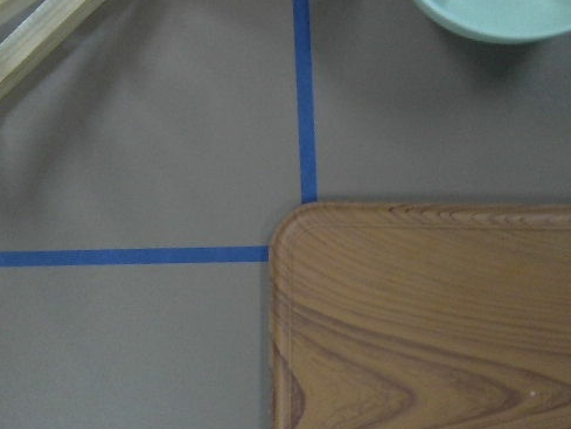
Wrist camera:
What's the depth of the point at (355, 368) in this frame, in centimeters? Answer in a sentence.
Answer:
From the lens, the point at (355, 368) is about 32.0 centimeters away.
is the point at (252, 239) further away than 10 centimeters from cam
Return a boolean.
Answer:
True
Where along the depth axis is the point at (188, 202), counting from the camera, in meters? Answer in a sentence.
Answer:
The point at (188, 202) has a depth from the camera of 0.342 meters.
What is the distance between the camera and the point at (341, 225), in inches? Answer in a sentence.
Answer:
Seen from the camera, the point at (341, 225) lies at a depth of 12.7 inches.
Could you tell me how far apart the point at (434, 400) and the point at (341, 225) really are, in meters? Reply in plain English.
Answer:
Straight-line distance, the point at (434, 400) to the point at (341, 225): 0.114 meters.
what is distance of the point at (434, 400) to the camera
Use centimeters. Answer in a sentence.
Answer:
Measured from the camera, the point at (434, 400) is 31.6 centimeters away.
